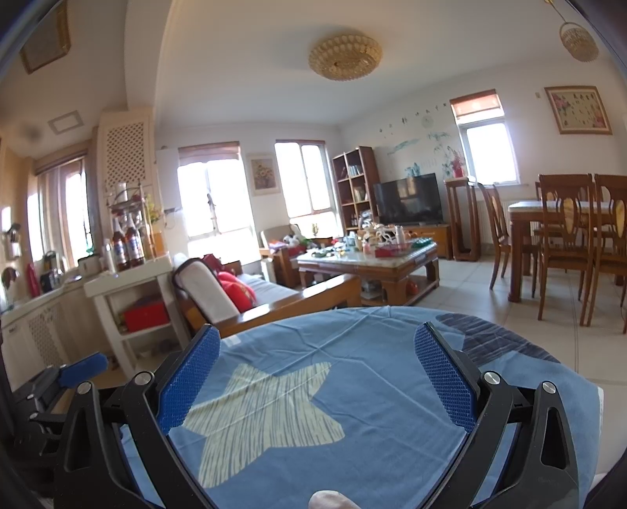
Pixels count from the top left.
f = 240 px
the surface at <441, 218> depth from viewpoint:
3.09 m
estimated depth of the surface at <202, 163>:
3.10 m
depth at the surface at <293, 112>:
3.55 m
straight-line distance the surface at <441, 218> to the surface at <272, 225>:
2.58 m
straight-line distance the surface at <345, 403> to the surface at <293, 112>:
4.29 m
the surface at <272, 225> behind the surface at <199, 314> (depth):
2.90 m
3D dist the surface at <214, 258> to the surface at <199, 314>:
1.79 m
